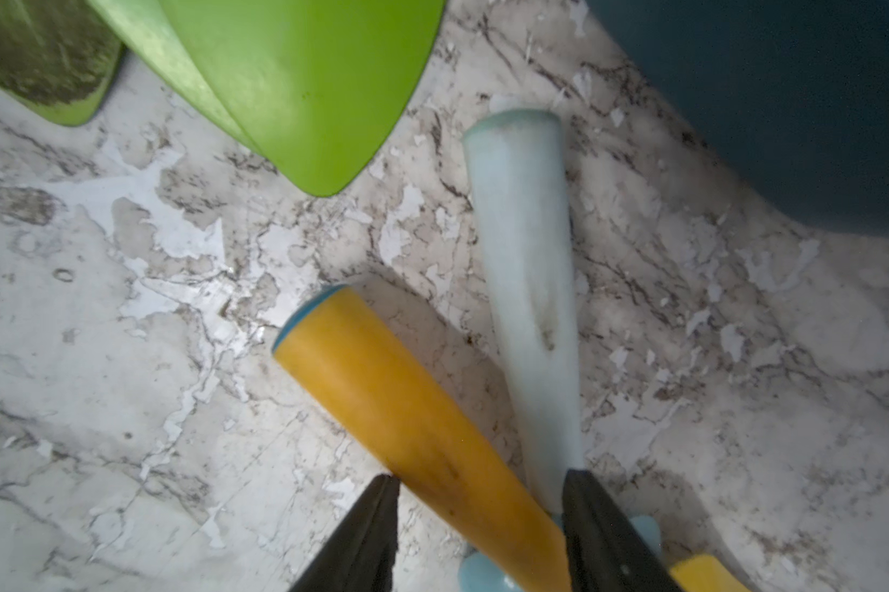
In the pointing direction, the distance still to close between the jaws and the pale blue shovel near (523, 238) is 2.6 centimeters.
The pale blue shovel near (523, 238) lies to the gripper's right.
